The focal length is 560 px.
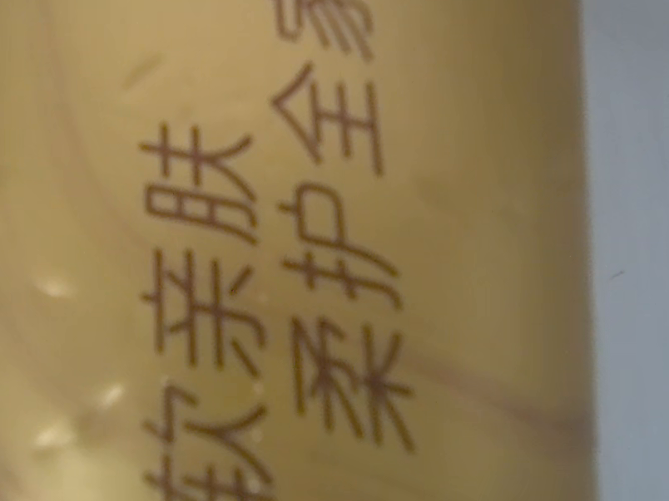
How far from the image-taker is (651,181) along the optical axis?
0.528 ft

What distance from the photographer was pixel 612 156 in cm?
15.9

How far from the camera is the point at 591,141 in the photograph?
6.21 inches

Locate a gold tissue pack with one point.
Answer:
[243, 223]

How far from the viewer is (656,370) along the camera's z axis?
0.502ft

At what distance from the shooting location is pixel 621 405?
0.15 m
